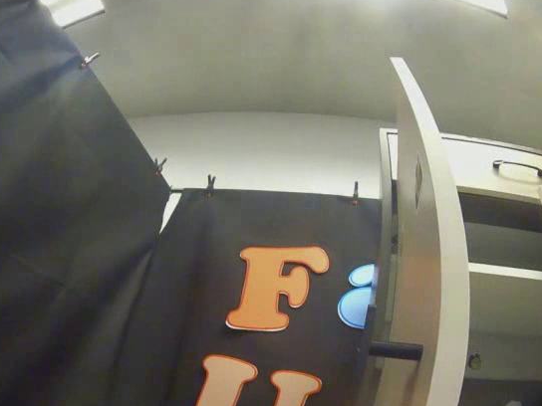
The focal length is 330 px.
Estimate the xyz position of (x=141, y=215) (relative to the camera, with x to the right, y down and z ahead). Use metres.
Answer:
(-0.437, 0.038, 1.025)

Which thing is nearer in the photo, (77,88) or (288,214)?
(77,88)

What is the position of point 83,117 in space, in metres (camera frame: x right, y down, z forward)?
(-0.482, -0.292, 0.732)

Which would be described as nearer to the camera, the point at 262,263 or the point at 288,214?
the point at 262,263

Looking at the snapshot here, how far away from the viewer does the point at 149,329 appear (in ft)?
2.683

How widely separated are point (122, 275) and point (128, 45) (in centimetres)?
194.9

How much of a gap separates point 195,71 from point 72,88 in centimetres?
160.9

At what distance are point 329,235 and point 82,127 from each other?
84.5cm

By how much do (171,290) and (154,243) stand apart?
0.238 meters

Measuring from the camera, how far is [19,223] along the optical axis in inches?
19.14

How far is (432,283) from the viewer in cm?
15.6

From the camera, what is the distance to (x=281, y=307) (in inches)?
34.57

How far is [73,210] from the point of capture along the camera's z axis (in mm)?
665

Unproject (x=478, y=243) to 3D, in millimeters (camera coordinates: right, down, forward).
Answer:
(449, 64, 572)

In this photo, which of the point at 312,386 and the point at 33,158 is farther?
the point at 312,386

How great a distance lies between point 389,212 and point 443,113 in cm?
201.8

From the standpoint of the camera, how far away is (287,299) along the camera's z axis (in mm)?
897

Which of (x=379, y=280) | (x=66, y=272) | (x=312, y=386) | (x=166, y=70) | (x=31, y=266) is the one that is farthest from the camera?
(x=166, y=70)

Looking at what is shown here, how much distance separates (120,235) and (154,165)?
409mm

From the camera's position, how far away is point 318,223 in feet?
3.644

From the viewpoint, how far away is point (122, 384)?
0.663 metres

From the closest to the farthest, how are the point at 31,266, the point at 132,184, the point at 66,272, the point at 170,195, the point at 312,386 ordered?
the point at 31,266 → the point at 66,272 → the point at 312,386 → the point at 132,184 → the point at 170,195

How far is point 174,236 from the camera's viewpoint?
112.3 cm
